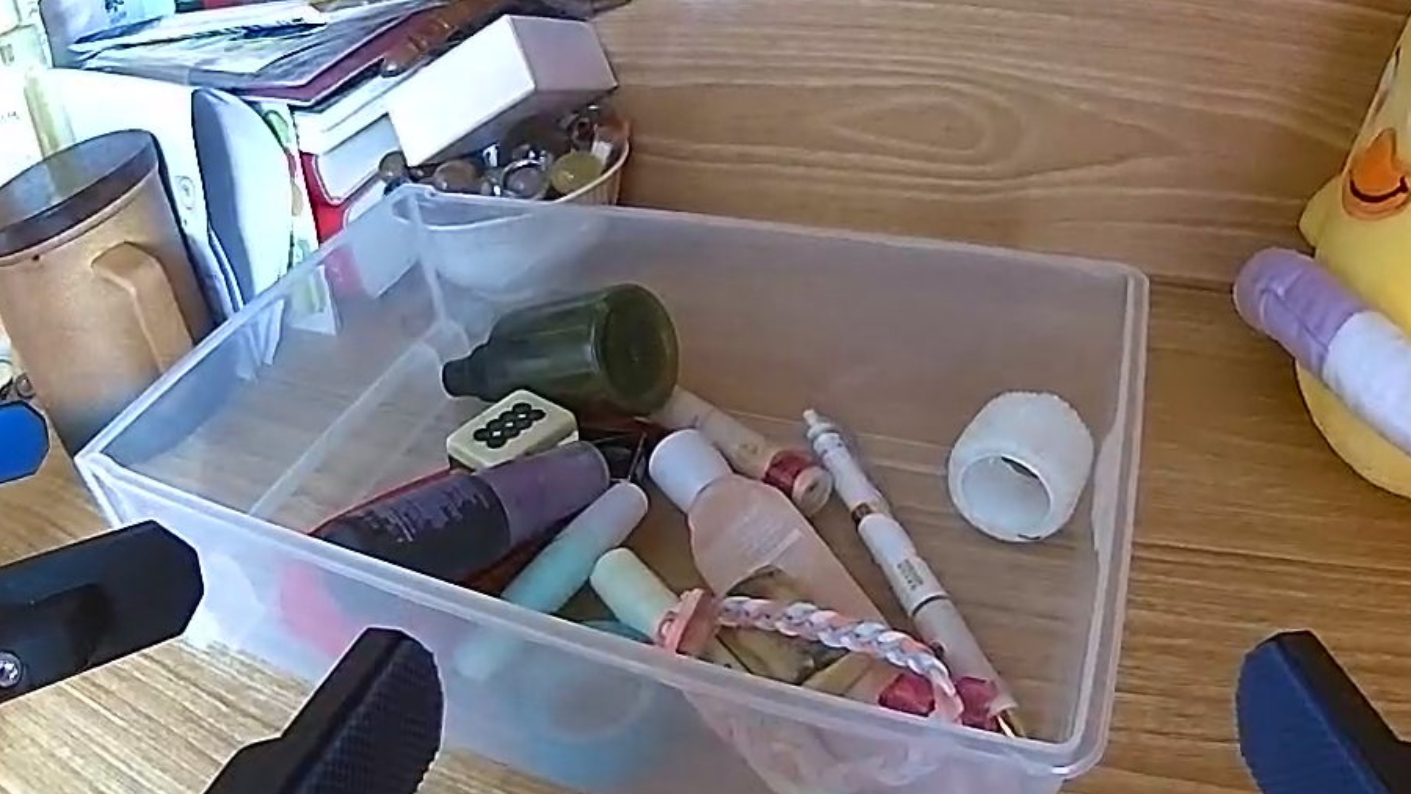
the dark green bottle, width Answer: around 33 millimetres
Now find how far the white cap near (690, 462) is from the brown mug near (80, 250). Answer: around 240 millimetres
